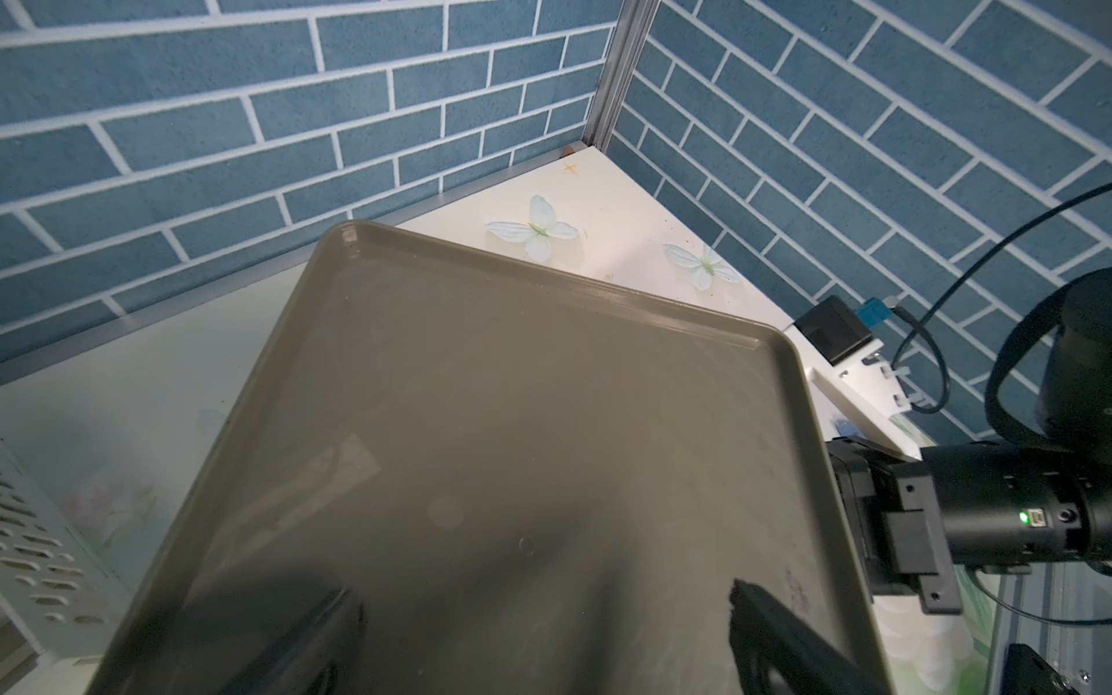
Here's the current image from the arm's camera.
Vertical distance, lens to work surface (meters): 0.33
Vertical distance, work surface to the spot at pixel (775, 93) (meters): 0.15
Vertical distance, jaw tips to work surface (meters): 0.22
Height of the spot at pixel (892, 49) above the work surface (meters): 0.22
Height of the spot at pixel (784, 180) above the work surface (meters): 0.09
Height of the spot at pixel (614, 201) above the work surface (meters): 0.00
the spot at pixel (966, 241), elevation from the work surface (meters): 0.15
